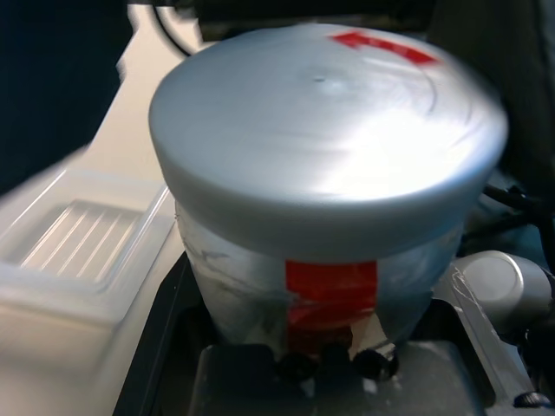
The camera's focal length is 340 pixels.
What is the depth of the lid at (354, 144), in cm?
5.7
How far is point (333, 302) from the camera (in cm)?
6.2
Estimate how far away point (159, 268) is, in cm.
23.3
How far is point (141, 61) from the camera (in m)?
0.454
